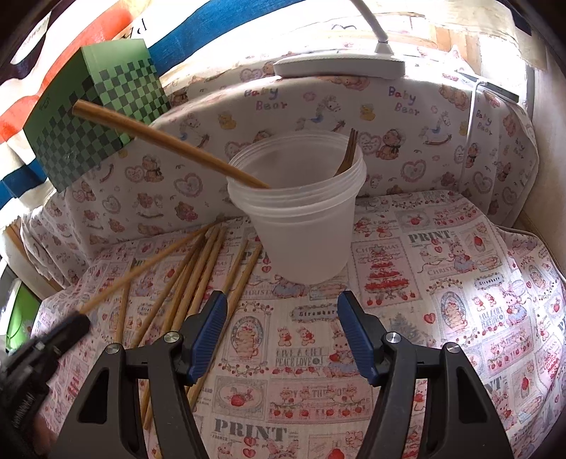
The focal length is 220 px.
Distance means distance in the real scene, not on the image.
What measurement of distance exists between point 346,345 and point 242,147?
19.8 centimetres

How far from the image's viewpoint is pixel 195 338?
0.07 m

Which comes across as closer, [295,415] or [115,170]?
[295,415]

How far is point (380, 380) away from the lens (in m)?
0.06

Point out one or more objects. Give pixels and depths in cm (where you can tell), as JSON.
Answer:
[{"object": "small fork", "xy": [350, 152], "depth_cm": 13.8}, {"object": "translucent plastic cup", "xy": [304, 230], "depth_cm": 13.4}, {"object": "green checkered box", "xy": [71, 137]}, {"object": "padded bear-print wall", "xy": [318, 106], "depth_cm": 17.0}, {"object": "chopstick", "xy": [149, 268], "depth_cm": 24.2}]

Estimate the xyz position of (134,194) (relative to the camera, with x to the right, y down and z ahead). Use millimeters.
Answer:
(-191, -57, 228)

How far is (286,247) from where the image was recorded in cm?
15.5

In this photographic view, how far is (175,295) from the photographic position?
20.0 centimetres

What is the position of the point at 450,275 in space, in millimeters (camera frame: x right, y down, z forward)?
(155, 35, 155)

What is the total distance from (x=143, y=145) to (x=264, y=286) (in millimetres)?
197

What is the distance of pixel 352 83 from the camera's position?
0.492ft

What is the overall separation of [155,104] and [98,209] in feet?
0.58

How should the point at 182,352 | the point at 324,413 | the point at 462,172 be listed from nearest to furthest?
the point at 182,352
the point at 324,413
the point at 462,172

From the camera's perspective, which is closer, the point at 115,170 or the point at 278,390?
the point at 278,390

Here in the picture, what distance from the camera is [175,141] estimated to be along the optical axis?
0.10m

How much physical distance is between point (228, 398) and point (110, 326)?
7.05 inches

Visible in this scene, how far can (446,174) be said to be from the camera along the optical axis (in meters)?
0.21

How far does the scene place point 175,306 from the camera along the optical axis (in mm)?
193
